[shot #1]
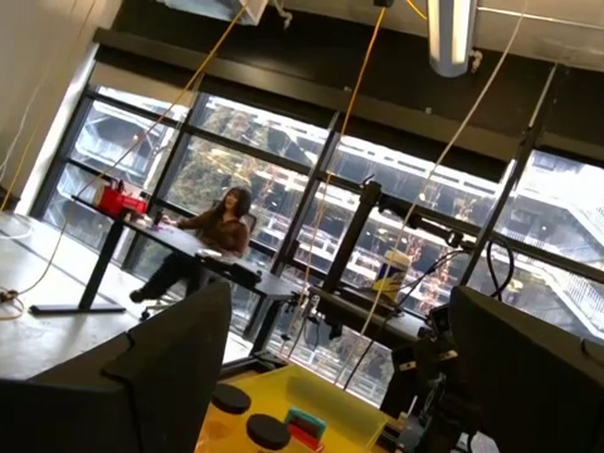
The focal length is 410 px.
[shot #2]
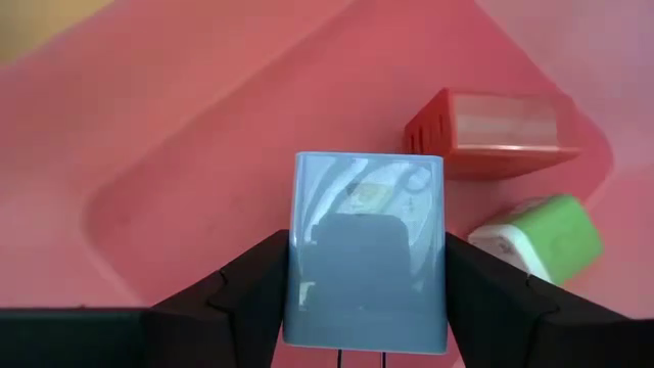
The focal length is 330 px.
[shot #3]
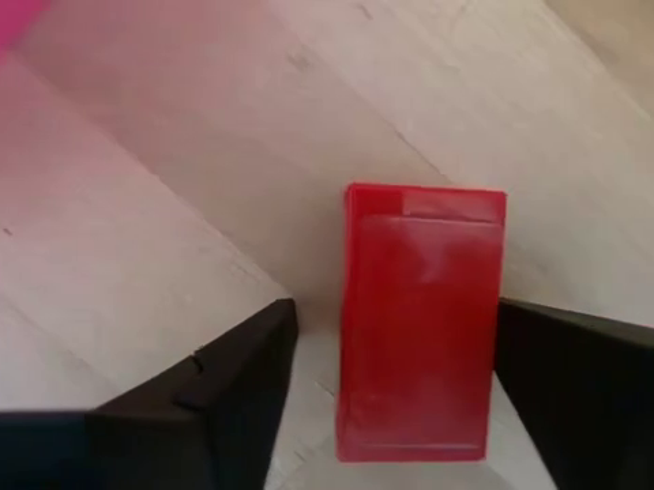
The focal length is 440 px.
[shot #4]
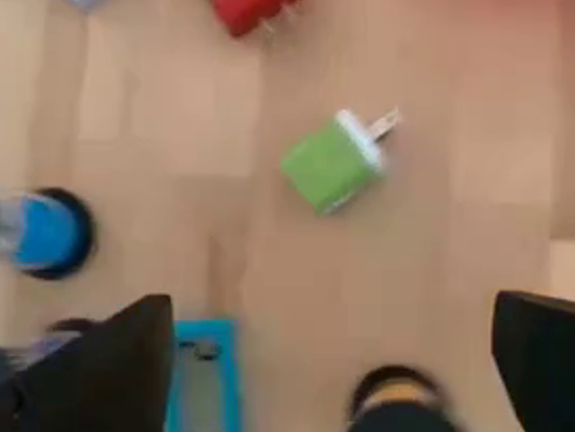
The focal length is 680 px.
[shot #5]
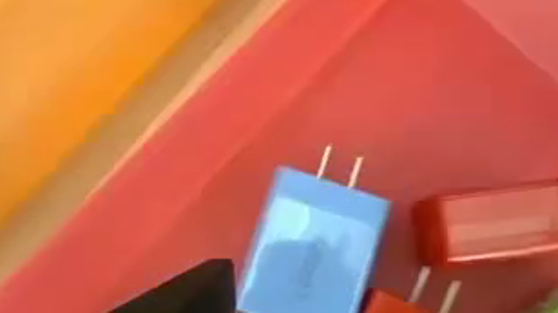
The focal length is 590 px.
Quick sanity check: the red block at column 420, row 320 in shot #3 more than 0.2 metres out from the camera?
no

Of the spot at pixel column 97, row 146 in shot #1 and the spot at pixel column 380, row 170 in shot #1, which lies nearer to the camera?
The spot at pixel column 380, row 170 in shot #1, it seems.

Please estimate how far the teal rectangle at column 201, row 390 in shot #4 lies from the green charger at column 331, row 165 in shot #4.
That's roughly 0.12 metres.

